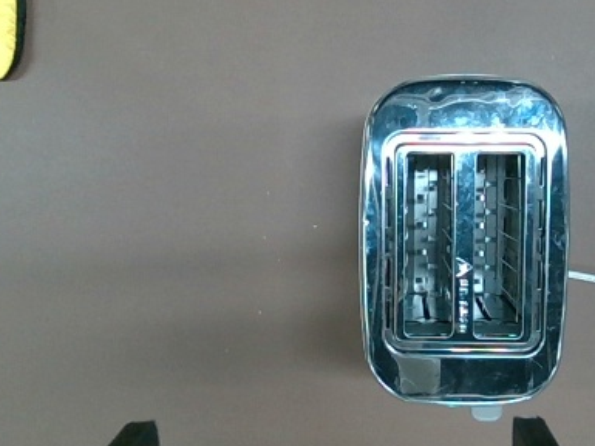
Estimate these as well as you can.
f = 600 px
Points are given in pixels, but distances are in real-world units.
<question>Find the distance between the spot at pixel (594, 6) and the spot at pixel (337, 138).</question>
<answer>Roughly 29.0 cm.</answer>
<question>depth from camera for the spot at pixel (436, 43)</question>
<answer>Roughly 59.0 cm.</answer>
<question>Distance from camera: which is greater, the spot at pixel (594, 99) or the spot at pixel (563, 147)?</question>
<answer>The spot at pixel (594, 99).</answer>
